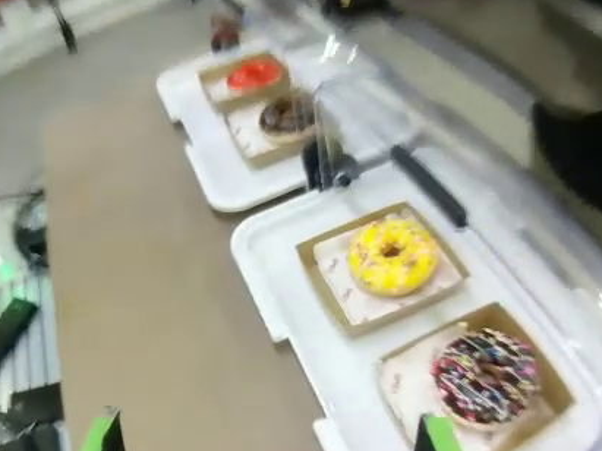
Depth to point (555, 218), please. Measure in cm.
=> 37.0 centimetres or so.
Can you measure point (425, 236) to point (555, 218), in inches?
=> Around 7.7 inches, point to point.
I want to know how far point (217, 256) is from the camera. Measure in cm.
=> That's 63.3 centimetres.
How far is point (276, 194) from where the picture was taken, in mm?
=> Close to 663 millimetres.
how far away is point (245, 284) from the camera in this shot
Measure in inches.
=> Its depth is about 23.4 inches.
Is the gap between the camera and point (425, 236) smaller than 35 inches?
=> Yes
